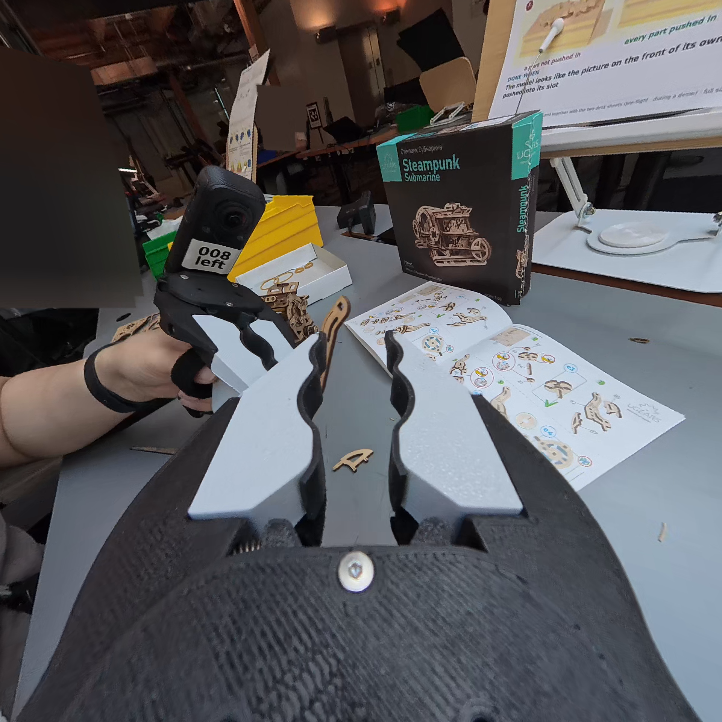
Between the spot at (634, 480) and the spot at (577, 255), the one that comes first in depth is the spot at (634, 480).
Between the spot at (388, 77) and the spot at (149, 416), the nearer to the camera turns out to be the spot at (149, 416).
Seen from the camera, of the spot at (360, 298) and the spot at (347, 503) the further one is the spot at (360, 298).
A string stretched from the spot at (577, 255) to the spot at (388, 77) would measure 6491 mm.
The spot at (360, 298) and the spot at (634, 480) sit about 361 mm from each other.
